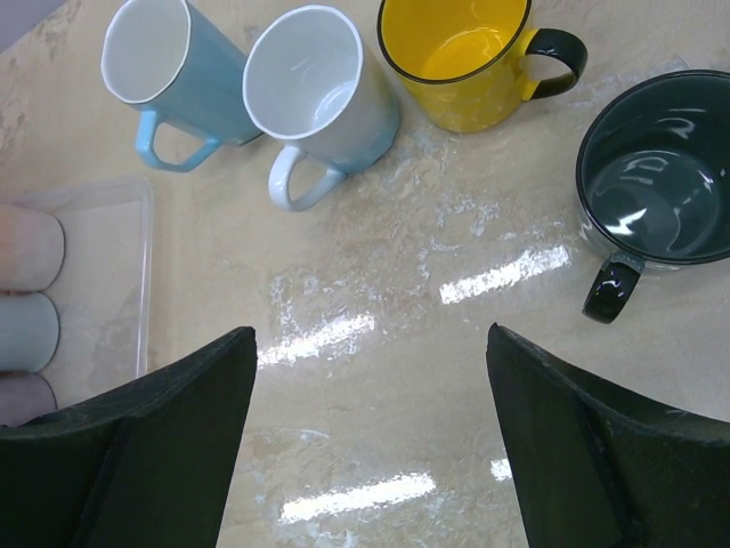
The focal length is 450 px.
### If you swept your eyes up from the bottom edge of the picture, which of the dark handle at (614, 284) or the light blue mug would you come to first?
The dark handle

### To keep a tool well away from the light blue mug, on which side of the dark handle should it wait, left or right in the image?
Right

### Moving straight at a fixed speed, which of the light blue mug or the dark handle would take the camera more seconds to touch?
The light blue mug

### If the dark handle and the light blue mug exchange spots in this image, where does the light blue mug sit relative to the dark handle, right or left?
Right

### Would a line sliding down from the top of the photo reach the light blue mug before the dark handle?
Yes

